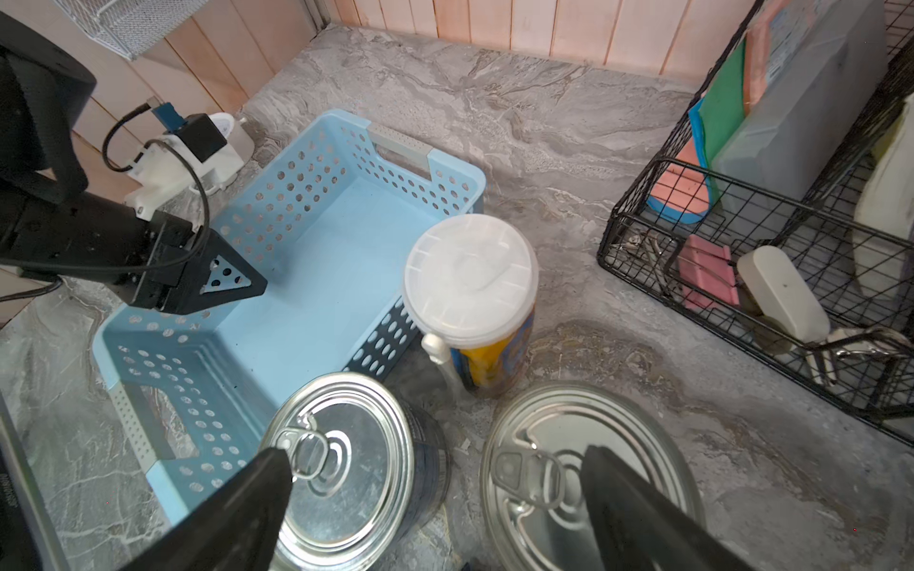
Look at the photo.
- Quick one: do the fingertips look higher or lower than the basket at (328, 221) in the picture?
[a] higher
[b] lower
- b
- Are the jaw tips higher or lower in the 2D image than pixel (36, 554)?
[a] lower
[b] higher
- b
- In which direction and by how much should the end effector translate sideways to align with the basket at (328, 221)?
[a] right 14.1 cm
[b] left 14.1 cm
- b
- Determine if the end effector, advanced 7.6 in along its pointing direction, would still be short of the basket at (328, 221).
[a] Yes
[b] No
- a
